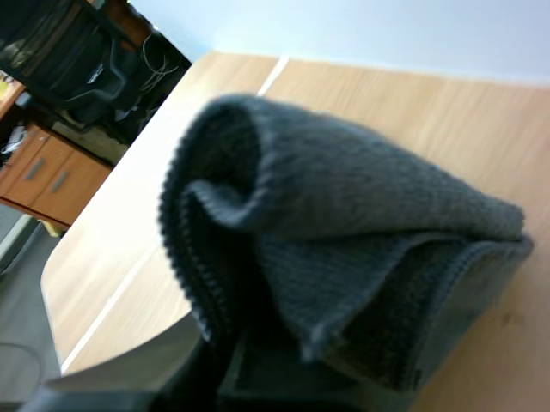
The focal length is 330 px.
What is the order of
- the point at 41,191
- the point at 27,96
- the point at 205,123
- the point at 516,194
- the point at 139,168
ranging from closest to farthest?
the point at 205,123, the point at 516,194, the point at 139,168, the point at 27,96, the point at 41,191

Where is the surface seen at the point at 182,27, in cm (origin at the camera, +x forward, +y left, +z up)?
(52.9, 15.4, 29.1)

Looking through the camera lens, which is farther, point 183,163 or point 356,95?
point 356,95

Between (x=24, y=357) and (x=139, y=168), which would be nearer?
(x=139, y=168)

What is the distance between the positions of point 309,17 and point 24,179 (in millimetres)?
2044

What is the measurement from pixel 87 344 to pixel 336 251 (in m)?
0.397

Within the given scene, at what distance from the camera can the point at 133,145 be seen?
0.532 meters

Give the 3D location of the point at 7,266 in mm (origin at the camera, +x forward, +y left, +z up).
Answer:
(2517, 2072, -439)

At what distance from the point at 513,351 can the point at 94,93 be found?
1916 millimetres

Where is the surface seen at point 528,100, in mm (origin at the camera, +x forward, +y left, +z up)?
(216, -164, 71)

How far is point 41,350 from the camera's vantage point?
1.848 metres

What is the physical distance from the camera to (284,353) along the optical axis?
0.069 meters

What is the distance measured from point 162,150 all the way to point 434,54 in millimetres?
358

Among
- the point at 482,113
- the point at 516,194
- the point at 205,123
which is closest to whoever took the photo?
the point at 205,123

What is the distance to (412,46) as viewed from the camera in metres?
0.262

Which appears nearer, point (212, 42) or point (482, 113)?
point (482, 113)

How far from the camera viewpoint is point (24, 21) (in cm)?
135.7

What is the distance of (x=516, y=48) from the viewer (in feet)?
0.684

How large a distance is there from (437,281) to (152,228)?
0.365 meters

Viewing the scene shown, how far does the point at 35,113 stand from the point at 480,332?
2256mm

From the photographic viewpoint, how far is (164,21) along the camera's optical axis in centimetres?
54.9

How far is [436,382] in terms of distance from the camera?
178mm

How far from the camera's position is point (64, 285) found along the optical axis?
0.457m
